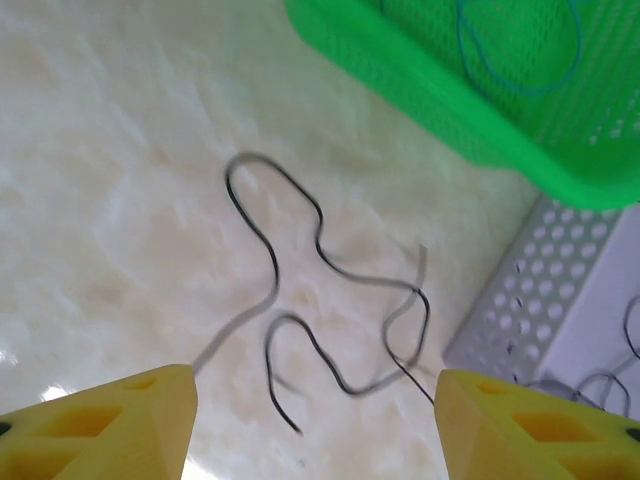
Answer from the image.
Checking: how far is point (389, 423) from the glossy marble table at (101, 150)?
Approx. 25.5 cm.
Which one's further back, point (408, 370) or the glossy marble table at (101, 150)?
Point (408, 370).
Along the viewing direction, how far away is point (396, 179)?
Approx. 27.3 cm.
From where this photo was taken, how far away is point (365, 232)?
Approx. 26.7 cm.
From where this photo was taken, how far away is point (436, 250)?
Approx. 28.5 cm.
What distance separates point (289, 390) from the camera?
Approx. 25.4 cm.
Compute the norm of the vector from point (408, 370) to point (425, 128).
Approx. 17.1 cm.
Measure the straight-line distance from point (289, 390) to point (365, 232).
Approx. 11.5 cm.
